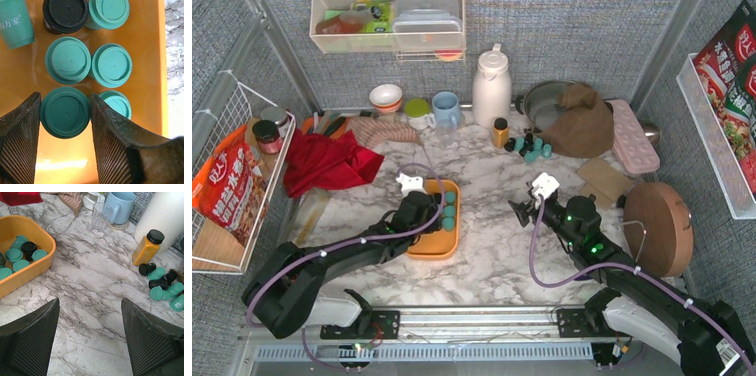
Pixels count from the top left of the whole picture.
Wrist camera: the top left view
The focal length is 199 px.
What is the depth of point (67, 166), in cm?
19.0
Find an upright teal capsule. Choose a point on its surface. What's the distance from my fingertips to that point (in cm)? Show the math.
Where the fingertips would meet: at (59, 97), depth ~ 15.0 cm
Upright teal capsule: at (64, 113), depth ~ 13.9 cm
Forward = object depth - fingertip depth = 13.9 - 15.0 = -1.1 cm
Right of the fingertips ~ 0.4 cm
Down from the fingertips ~ 1.0 cm
Total distance = sqrt(forward**2 + right**2 + down**2) = sqrt((-1.1)**2 + 0.4**2 + 1.0**2) = 1.5 cm
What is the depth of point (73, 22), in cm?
14.8
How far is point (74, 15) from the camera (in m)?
0.148
